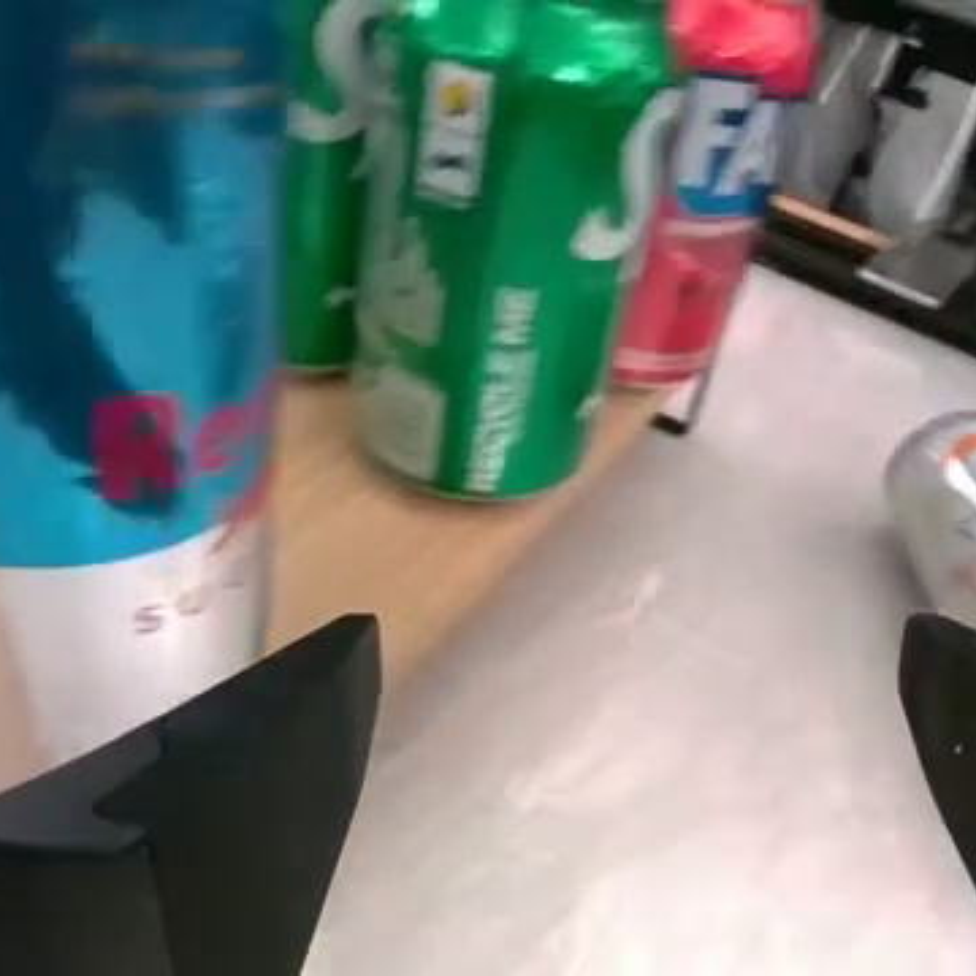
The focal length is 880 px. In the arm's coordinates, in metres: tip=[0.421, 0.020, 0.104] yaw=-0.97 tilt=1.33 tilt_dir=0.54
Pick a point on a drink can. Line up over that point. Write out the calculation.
Drink can: at (730, 55)
Going straight down, the gripper lands: below the image
Gap right in the image ≈ 0.024 m
Gap up in the image ≈ 0.171 m
Image right, in the arm's axes = (cos(yaw), sin(yaw)) = (cos(-0.97), sin(-0.97)) = (0.565, -0.825)
Image up, in the arm's axes = (-sin(yaw), cos(yaw)) = (0.825, 0.565)
Move = gap right × image right + gap up × image up = 0.024 × (0.565, -0.825) + 0.171 × (0.825, 0.565) = (0.155, 0.077) m
Goal = tip + move = (0.421, 0.020) + (0.155, 0.077) = (0.576, 0.097) m
Distance to move = √(0.155² + 0.077²) = 0.173 m
Lined up before moving (within 0.02 m)? 0.173 ≥ 0.02, so no
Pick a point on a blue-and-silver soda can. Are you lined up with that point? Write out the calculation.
Blue-and-silver soda can: at (1, 158)
Going straight down, the gripper lands: below the image
Gap right in the image ≈ -0.070 m
Gap up in the image ≈ -0.002 m
Image right, in the arm's axes = (cos(yaw), sin(yaw)) = (cos(-0.97), sin(-0.97)) = (0.565, -0.825)
Image up, in the arm's axes = (-sin(yaw), cos(yaw)) = (0.825, 0.565)
Move = gap right × image right + gap up × image up = -0.070 × (0.565, -0.825) + (-0.002) × (0.825, 0.565) = (-0.041, 0.057) m
Goal = tip + move = (0.421, 0.020) + (-0.041, 0.057) = (0.380, 0.077) m
Distance to move = √((-0.041)² + 0.057²) = 0.070 m
Lined up (within 0.02 m)? 0.070 ≥ 0.02, so no
